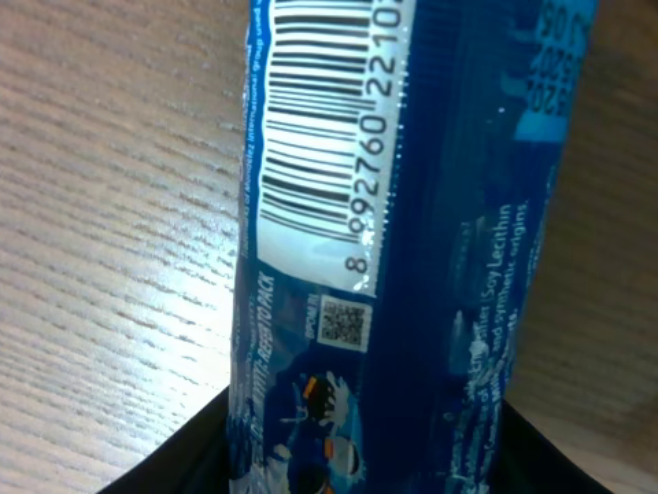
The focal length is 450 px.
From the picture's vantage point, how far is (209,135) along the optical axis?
0.089 metres

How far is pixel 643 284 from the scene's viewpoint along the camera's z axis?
0.089 meters

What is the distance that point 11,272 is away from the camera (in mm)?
101

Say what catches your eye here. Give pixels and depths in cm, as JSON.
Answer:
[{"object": "blue snack pack", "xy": [380, 276], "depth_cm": 5.5}]

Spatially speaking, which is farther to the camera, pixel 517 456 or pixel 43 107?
pixel 43 107

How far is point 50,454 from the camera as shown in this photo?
115mm

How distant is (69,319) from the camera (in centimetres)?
10.3

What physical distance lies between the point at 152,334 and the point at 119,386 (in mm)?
17

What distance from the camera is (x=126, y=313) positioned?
101 mm

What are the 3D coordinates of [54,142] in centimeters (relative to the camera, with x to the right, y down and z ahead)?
(-5.5, -2.1, 9.3)

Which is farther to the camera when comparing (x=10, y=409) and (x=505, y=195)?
(x=10, y=409)

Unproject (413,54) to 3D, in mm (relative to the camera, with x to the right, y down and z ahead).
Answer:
(9, -21, 49)

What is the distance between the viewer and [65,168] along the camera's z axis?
0.308 ft

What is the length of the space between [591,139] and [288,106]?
6.2cm

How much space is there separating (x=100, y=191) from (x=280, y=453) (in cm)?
6.5

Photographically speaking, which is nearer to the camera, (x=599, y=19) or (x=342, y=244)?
(x=342, y=244)

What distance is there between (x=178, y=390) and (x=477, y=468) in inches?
2.78

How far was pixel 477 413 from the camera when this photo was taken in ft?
0.200
